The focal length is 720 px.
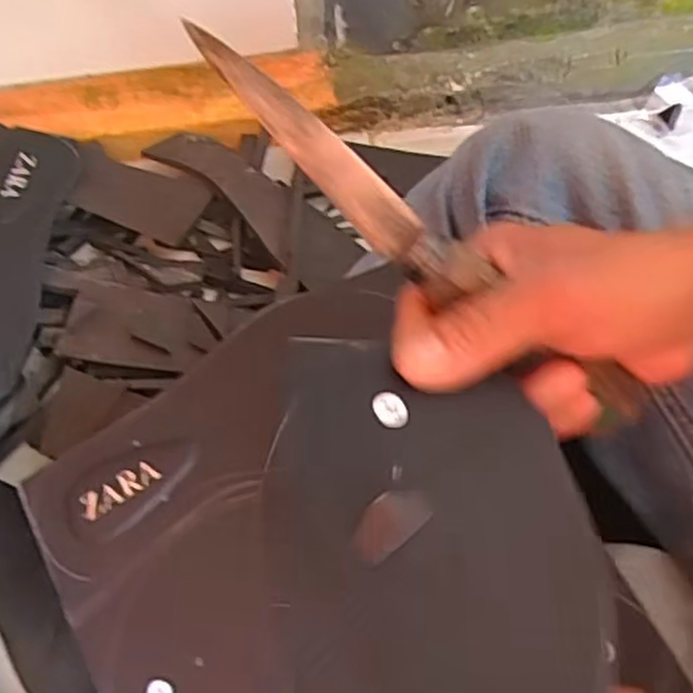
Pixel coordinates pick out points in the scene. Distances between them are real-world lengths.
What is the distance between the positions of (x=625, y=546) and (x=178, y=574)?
25.1cm

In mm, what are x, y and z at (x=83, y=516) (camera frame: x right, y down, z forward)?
(-145, 93, 401)

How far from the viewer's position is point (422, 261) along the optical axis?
0.259 meters

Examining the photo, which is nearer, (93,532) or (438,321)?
(438,321)

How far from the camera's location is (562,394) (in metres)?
0.268

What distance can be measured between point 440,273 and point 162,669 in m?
0.260

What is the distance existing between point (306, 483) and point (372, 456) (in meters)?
0.023

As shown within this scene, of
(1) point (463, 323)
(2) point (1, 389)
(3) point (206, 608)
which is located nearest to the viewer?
(1) point (463, 323)

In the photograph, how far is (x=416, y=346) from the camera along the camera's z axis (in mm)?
251

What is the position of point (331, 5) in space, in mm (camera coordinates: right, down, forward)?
(-14, -302, 622)

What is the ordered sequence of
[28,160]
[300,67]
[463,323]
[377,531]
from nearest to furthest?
[377,531] < [463,323] < [28,160] < [300,67]

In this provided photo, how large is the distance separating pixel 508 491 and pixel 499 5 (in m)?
0.549

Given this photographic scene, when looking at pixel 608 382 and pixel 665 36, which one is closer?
pixel 608 382

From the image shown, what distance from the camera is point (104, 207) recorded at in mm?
594

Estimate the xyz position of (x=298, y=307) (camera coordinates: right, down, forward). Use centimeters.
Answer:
(-2.8, -2.3, 41.6)

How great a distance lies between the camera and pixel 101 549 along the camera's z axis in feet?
1.302

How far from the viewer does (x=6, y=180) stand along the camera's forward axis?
572mm

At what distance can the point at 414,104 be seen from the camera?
670 mm

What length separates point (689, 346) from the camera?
0.269 meters

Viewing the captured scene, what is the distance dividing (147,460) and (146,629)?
0.285 feet

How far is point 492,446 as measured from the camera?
24.2 centimetres

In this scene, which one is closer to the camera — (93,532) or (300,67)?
(93,532)

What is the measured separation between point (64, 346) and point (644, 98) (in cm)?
56.5
